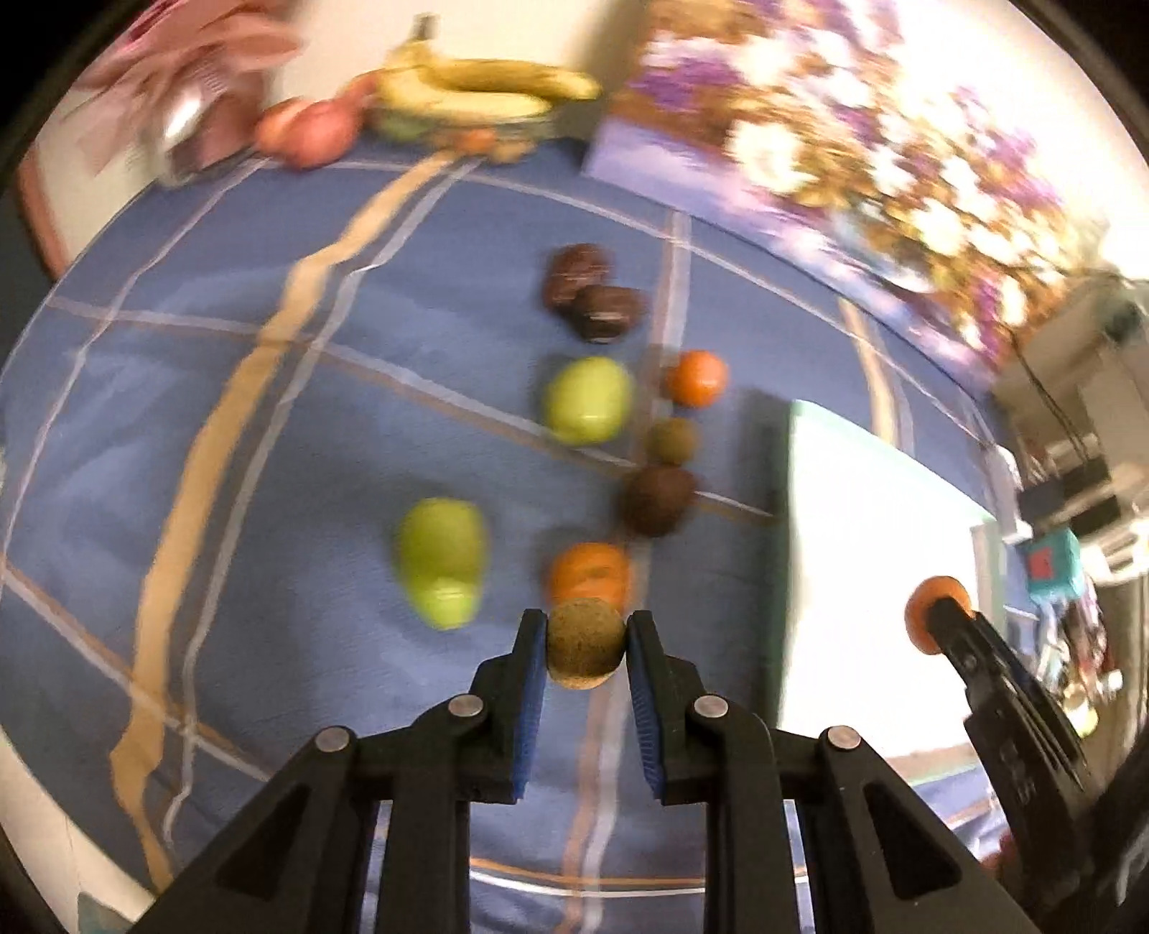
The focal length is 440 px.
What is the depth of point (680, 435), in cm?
22.7
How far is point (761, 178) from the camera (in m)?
0.301
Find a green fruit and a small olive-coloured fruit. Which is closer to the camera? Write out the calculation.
Green fruit: pixel (588, 396), depth ≈ 20.3 cm
Small olive-coloured fruit: pixel (584, 627), depth ≈ 11.3 cm
Compare the depths: 11.3 < 20.3
Closer to the camera: small olive-coloured fruit
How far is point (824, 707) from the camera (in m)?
0.217
